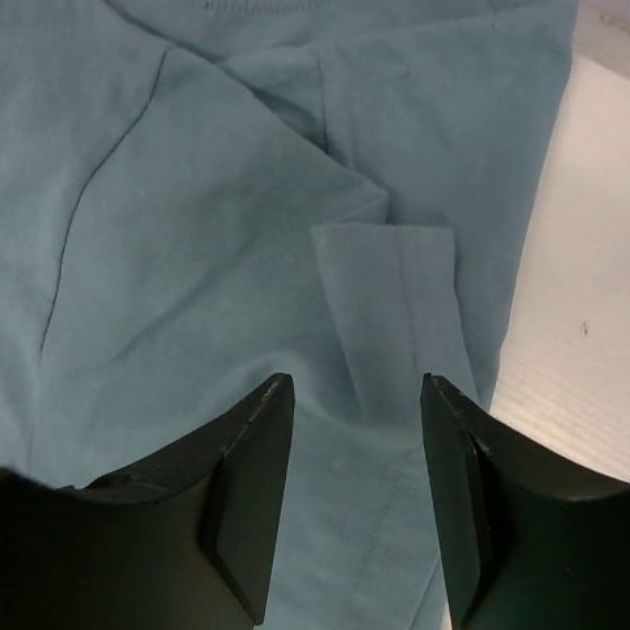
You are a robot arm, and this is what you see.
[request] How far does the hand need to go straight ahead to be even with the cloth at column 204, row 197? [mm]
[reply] Still 80 mm.
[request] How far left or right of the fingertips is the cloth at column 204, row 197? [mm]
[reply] Looks like 58 mm left.
